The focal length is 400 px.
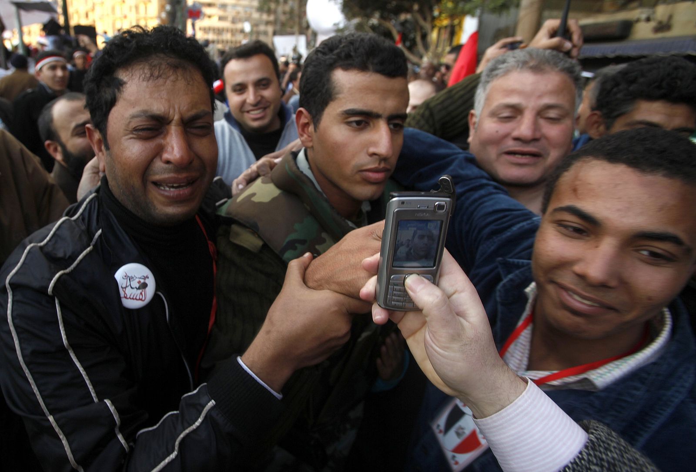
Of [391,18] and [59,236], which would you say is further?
[391,18]

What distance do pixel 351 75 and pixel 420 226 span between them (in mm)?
1124

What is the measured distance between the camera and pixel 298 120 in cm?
210

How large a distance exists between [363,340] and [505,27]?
16.2m

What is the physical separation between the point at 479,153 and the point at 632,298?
1.23 metres

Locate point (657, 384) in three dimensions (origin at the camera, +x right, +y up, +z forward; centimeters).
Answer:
(89, -43, 115)

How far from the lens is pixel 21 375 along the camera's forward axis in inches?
48.3

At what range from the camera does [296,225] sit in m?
1.67

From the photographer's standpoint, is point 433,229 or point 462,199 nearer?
point 433,229

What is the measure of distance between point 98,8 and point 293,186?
75023 mm

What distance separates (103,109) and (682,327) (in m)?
2.14

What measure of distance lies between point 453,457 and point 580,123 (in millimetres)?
3100

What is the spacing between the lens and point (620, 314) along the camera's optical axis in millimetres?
1210

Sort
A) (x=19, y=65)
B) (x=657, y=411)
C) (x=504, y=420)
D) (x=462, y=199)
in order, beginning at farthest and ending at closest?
1. (x=19, y=65)
2. (x=462, y=199)
3. (x=657, y=411)
4. (x=504, y=420)

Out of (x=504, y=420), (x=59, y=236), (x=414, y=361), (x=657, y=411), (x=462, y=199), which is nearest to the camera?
(x=504, y=420)

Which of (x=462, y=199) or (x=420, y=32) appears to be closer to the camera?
(x=462, y=199)

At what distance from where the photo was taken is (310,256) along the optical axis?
4.78 ft

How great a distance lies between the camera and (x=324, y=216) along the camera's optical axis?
1.71 metres

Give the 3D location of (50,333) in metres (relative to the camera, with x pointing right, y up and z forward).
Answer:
(-0.92, -0.30, 1.24)

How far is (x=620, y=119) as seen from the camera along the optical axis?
7.25 ft

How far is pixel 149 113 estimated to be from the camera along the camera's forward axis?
57.7 inches

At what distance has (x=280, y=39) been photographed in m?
19.6

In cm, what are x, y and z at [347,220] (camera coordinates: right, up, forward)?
(0, 8, 200)
